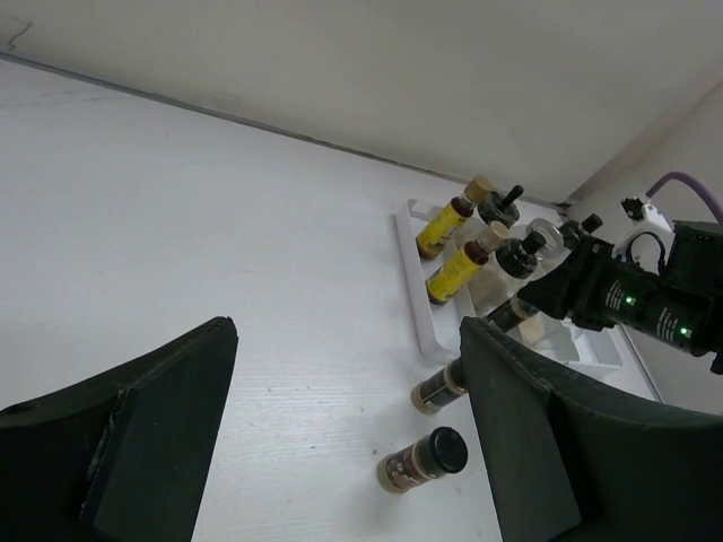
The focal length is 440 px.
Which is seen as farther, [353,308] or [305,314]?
[353,308]

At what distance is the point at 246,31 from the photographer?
0.585 metres

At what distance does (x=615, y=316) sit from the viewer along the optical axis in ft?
1.454

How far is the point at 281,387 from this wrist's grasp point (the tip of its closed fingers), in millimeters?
343

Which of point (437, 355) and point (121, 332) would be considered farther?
point (437, 355)

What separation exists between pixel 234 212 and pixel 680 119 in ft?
2.882

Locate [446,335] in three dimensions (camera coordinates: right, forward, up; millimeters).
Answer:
(114, 614, -81)

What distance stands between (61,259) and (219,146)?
273mm

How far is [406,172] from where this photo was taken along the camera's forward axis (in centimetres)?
80.4

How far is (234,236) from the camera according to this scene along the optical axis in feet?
1.803

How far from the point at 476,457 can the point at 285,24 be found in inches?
23.93

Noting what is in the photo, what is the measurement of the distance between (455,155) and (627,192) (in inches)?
16.34

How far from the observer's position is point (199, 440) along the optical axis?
0.376ft

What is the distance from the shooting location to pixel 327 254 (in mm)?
603

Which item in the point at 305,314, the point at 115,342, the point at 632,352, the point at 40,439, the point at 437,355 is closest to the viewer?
the point at 40,439

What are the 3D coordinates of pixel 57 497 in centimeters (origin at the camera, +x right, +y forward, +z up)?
(-4.4, 6.3, -3.2)

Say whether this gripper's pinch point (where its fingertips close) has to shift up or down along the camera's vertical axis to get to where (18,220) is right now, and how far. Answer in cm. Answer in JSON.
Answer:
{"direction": "up", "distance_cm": 7.3}

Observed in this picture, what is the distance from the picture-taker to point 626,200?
1.582 ft

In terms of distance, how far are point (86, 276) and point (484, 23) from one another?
0.613 m

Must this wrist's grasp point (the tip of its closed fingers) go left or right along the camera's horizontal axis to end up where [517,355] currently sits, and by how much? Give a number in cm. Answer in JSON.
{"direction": "right", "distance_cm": 4.2}

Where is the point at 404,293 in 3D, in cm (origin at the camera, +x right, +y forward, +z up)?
(5.7, 62.9, -2.2)

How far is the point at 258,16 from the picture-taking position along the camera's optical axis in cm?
57.3

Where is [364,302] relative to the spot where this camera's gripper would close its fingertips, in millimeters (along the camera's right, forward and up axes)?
(5, 436, -16)

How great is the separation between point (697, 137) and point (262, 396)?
0.920 meters

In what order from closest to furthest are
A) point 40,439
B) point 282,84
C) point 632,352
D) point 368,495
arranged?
1. point 40,439
2. point 368,495
3. point 282,84
4. point 632,352

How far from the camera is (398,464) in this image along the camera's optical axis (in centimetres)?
43.8

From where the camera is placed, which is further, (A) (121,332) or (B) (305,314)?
(B) (305,314)
